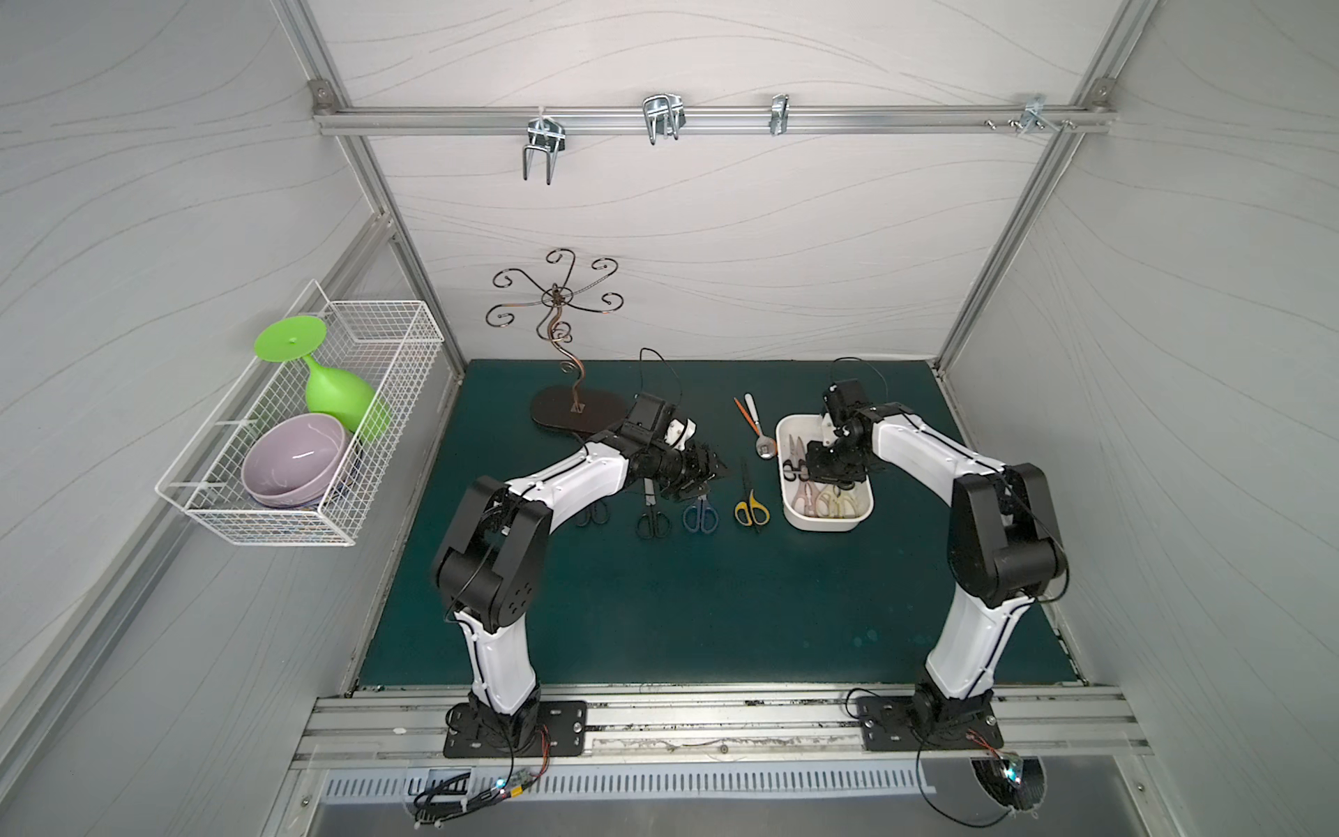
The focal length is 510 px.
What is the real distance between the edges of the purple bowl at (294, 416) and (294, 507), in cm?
12.1
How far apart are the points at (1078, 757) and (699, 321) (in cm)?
100.4
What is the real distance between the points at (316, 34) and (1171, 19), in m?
1.215
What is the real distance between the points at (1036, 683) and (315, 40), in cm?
145.8
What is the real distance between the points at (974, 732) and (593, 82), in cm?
113.5
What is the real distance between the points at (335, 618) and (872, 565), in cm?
91.1
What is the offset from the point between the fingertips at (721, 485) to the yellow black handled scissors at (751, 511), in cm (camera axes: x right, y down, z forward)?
6.3, 6.2, 8.0
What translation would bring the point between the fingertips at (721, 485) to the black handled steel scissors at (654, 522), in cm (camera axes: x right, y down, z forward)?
-12.1, 8.0, 6.3
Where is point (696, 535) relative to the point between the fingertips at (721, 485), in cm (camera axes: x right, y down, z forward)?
-4.3, 10.3, 6.0
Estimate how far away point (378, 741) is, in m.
0.745
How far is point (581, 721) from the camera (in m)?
0.758
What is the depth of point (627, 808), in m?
0.701
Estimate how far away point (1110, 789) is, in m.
0.718
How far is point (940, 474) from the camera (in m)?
0.587
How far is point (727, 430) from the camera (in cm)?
111.4
